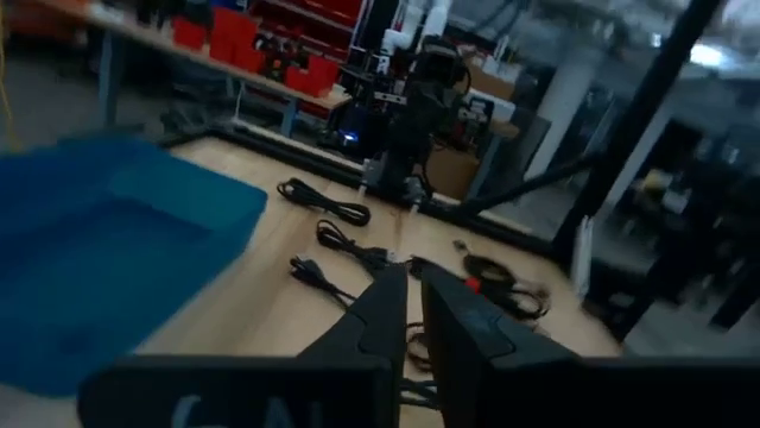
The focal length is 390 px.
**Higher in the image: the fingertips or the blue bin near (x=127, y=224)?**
The blue bin near (x=127, y=224) is higher in the image.

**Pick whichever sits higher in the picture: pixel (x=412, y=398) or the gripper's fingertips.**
The gripper's fingertips are higher in the picture.

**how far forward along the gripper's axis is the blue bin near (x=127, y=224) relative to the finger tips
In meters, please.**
The approach depth from the fingertips to the blue bin near (x=127, y=224) is about 0.281 m.

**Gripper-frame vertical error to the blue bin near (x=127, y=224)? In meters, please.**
The up/down offset of the blue bin near (x=127, y=224) from the tool axis, in the gripper frame, is 0.089 m down.

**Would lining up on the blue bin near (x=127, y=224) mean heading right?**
No.

